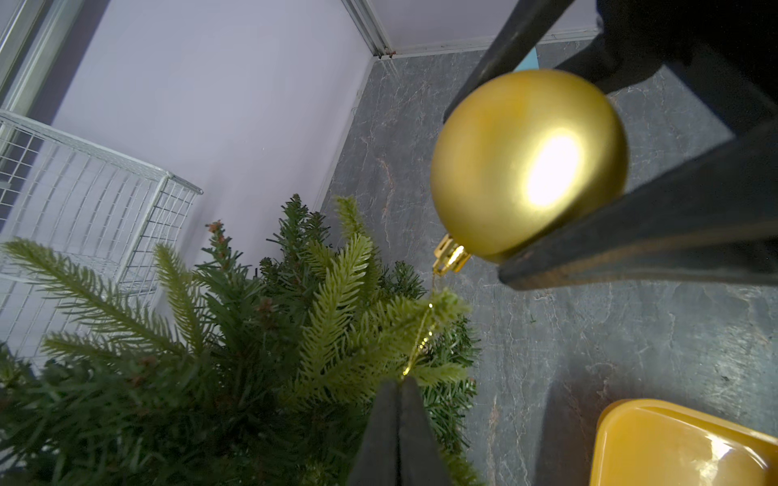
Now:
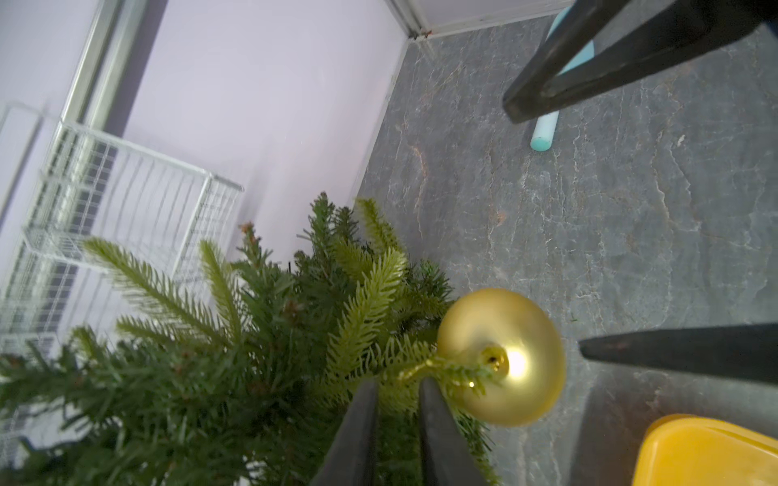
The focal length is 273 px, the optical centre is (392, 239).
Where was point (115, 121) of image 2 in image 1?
[42, 110]
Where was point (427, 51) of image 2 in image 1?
[391, 69]
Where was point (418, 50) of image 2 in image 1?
[383, 68]
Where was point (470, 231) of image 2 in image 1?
[436, 240]
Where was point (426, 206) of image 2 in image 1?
[394, 216]
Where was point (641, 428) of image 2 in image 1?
[594, 416]
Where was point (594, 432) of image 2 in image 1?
[554, 426]
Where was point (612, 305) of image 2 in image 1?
[564, 305]
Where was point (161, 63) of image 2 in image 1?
[105, 51]
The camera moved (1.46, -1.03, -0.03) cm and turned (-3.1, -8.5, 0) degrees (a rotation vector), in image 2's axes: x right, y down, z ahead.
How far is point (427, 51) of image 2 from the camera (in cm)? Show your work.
Match in image 1: (391, 69)
Lens distortion: small, but non-square pixels can throw off triangulation
Depth: about 55.7 cm
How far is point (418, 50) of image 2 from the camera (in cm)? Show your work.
Match in image 1: (383, 68)
Lens distortion: small, but non-square pixels can throw off triangulation
Depth: about 57.1 cm
